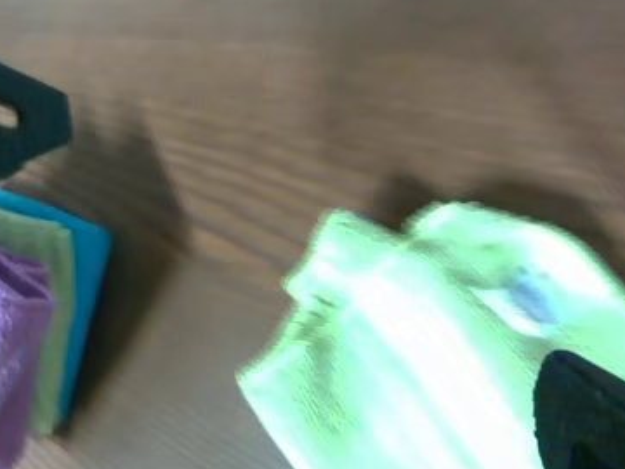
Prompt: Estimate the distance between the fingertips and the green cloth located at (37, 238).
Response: 26.9 cm

